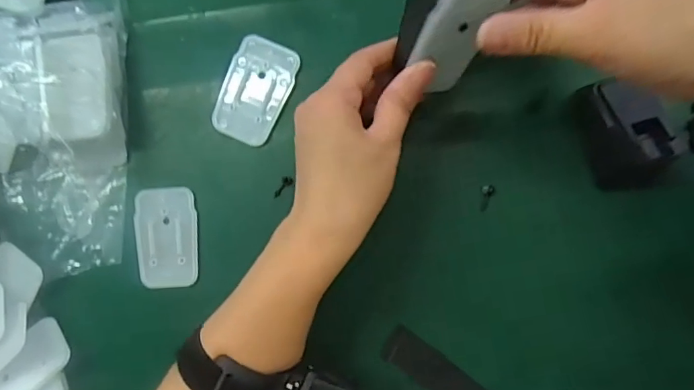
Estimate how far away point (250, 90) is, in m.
0.341
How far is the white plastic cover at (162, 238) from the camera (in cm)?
35.2
